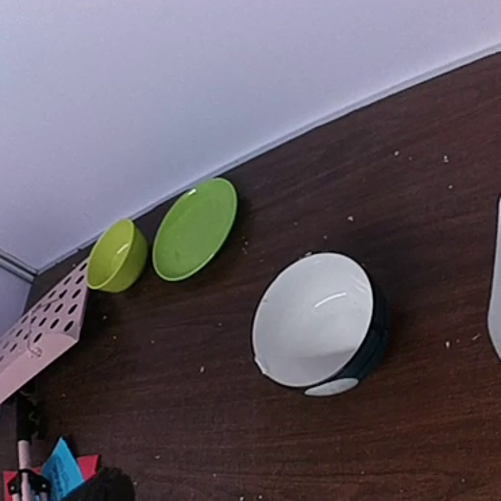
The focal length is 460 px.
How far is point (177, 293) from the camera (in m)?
0.557
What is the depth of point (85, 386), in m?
0.579
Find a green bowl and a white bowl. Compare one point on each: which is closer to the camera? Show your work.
Green bowl: pixel (116, 273), depth ≈ 56.8 cm
White bowl: pixel (315, 311), depth ≈ 39.8 cm
Depths: 39.8 < 56.8
Answer: white bowl
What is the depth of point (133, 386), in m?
0.521
